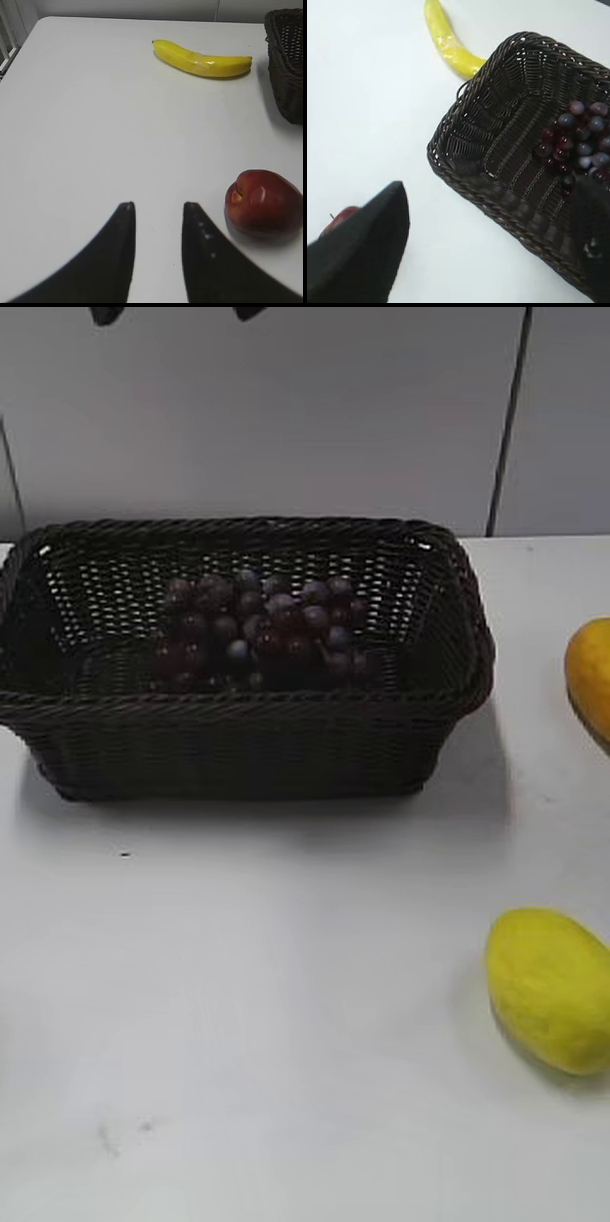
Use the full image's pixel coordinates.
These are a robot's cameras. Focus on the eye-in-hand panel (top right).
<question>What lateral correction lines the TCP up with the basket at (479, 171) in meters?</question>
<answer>Left by 0.009 m</answer>
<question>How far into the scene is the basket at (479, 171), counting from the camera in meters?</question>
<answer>0.397 m</answer>
